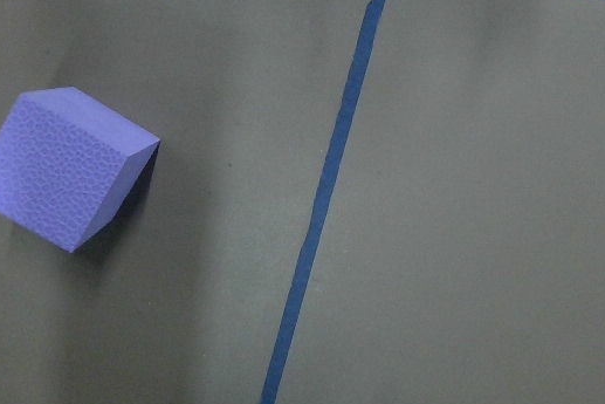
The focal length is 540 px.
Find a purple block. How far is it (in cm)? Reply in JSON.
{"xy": [64, 168], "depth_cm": 27.1}
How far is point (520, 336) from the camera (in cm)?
36.0
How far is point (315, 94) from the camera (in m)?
0.330
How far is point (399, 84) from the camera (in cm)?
33.1
